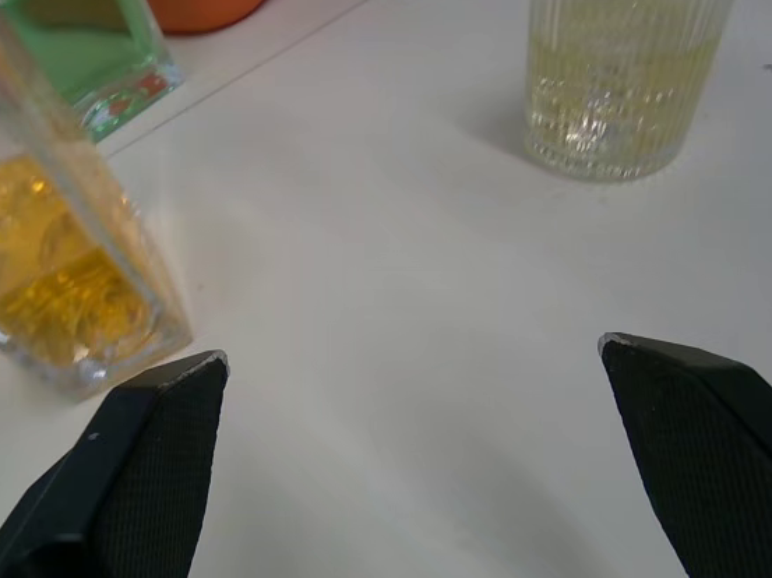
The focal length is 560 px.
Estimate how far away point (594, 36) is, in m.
0.196
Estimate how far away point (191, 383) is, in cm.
8.4
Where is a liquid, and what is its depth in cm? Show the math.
Position in the image: (620, 66)
Edges: (529, 76), (702, 84)
Apparent span = √((702 - 529)² + (84 - 76)²) = 173 px
Real span ≈ 6.6 cm
Depth = focal length × real span / apparent span = 560 × 6.6 / 173 = 21.4 cm
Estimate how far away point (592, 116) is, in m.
0.220
